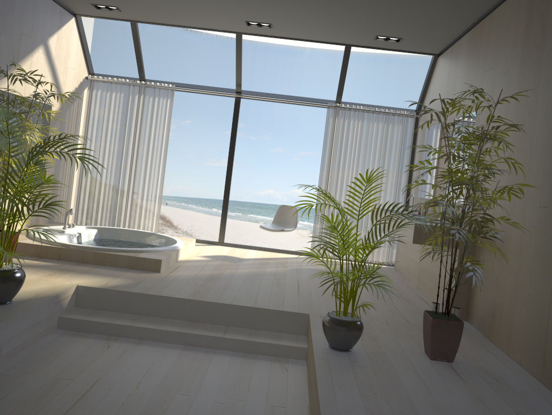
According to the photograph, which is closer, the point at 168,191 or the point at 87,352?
the point at 87,352

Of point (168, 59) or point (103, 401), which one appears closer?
point (103, 401)

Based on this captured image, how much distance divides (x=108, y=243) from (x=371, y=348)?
373 cm

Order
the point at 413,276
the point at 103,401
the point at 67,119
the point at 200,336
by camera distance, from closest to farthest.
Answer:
the point at 103,401 < the point at 200,336 < the point at 413,276 < the point at 67,119

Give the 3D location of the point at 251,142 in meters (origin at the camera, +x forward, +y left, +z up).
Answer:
(17.09, 0.83, 2.22)

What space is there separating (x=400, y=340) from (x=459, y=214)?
99 centimetres

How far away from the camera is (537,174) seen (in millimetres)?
3305

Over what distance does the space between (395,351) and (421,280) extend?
7.20ft

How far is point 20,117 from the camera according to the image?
4226 millimetres

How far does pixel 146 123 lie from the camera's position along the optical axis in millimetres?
6784

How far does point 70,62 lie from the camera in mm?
6286

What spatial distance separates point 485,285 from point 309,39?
3.62m

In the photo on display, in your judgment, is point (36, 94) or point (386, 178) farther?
point (386, 178)

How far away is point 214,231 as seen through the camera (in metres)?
17.2

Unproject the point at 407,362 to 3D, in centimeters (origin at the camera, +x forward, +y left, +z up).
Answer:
(312, -80, -94)

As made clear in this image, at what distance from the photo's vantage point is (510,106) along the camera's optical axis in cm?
383

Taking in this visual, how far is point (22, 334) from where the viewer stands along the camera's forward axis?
128 inches

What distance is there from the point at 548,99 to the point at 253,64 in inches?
571

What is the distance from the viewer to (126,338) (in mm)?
3724

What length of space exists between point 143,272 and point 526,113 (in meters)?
3.49

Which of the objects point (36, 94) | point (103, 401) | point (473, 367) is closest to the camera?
point (103, 401)

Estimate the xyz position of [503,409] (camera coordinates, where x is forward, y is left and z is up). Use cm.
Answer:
(258, -114, -101)

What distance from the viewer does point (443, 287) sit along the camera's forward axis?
4.61 metres
